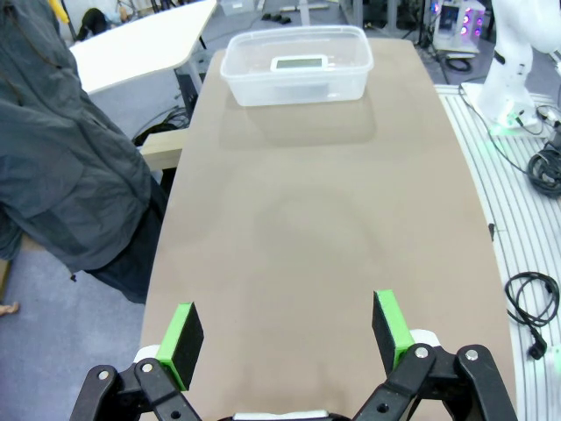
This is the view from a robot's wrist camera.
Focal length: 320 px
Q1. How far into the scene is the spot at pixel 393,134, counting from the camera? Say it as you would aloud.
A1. Sixty-two centimetres.

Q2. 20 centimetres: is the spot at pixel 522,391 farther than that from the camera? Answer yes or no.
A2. Yes.

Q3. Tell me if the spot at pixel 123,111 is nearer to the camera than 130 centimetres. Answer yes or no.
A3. No.

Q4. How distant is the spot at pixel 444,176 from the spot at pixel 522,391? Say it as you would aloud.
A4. Forty-seven centimetres.

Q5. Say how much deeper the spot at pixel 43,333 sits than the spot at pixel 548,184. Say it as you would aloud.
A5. Eighty-six centimetres.

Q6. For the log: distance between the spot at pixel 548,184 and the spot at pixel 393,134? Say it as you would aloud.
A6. Forty-seven centimetres.

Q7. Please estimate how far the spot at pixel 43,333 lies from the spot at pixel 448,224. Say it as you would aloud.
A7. Two hundred fourteen centimetres.

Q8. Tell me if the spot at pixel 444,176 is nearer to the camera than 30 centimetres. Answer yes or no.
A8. No.

